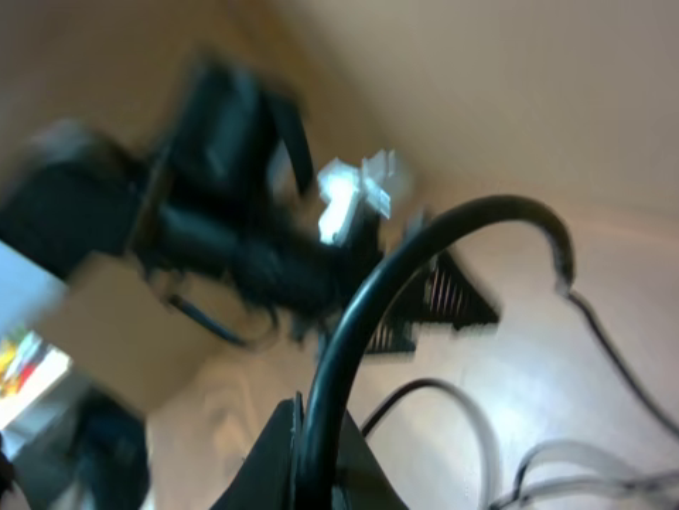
Which one is closer up, the spot at pixel [354, 480] or the spot at pixel [659, 279]?
Options: the spot at pixel [354, 480] | the spot at pixel [659, 279]
Answer: the spot at pixel [354, 480]
Checking: how far is the spot at pixel [545, 296] from my camera right now?
Options: 0.90 m | 0.58 m
Answer: 0.58 m
whether the spot at pixel [159, 50] is farther from the viewer than the spot at pixel [464, 339]
Options: No | Yes
Answer: Yes
Measure the straight-line distance from the spot at pixel [659, 279] to the spot at pixel [159, 50].
Options: 0.80 m | 0.30 m | 0.18 m | 0.49 m
Answer: 0.80 m
depth of the spot at pixel [144, 176]
Options: 0.24 m | 0.52 m
Answer: 0.24 m
Please tell me the depth of the spot at pixel [33, 421] as seen from the camera.
Options: 3.95 m | 0.73 m | 2.25 m | 1.28 m
Answer: 2.25 m
How much distance lies between the spot at pixel [33, 421] and the spot at pixel [545, 296], point to point?
Options: 5.61 m | 2.59 m | 12.14 m
Answer: 2.59 m
what's the real distance the spot at pixel [464, 339] to the spot at pixel [354, 480]
Options: 0.58 m | 0.95 m
Answer: 0.58 m
